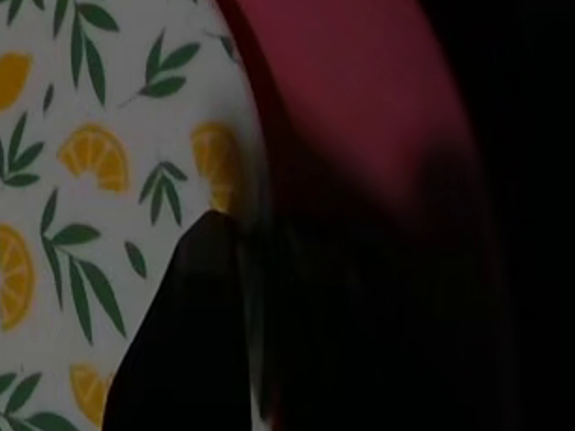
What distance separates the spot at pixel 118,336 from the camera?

About 13.4 cm

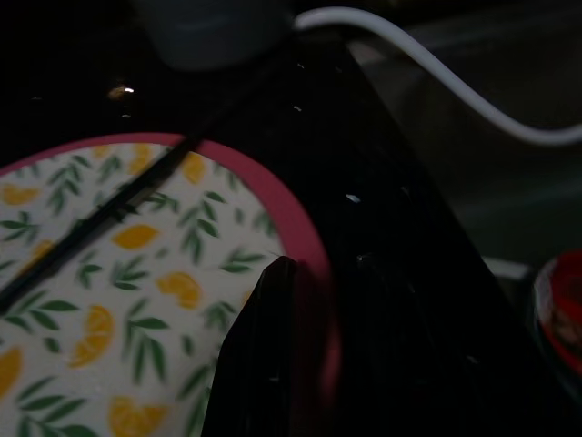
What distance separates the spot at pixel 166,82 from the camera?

About 26.9 cm

